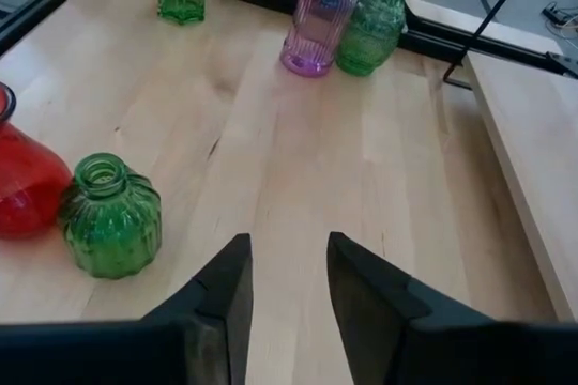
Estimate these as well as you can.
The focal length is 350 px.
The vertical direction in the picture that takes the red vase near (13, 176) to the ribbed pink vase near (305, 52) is up.
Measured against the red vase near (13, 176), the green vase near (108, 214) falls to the right in the image.
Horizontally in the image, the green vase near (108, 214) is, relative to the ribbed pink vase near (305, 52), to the left.
